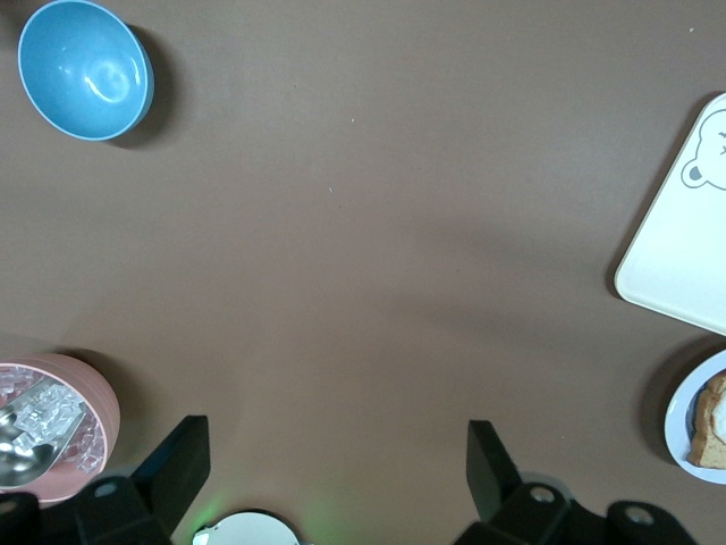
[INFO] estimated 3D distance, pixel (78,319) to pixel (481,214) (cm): 55
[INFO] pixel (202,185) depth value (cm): 54
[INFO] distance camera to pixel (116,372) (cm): 61
